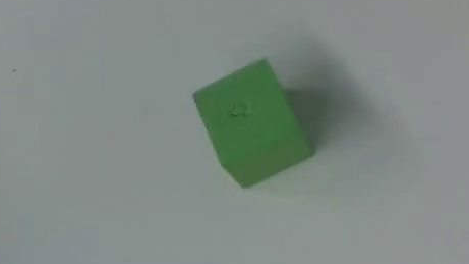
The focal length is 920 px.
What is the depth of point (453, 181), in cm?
37.7
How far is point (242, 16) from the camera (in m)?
0.42
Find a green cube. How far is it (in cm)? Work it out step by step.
Location: (258, 141)
Edges: (227, 77), (275, 173)
Apparent span = sqrt((275 - 227)^2 + (173 - 77)^2) = 107 px
Actual span: about 4.6 cm
Distance from the camera = focal length * actual span / apparent span = 920 * 4.6 / 107 = 39.6 cm
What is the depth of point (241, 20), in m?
0.42
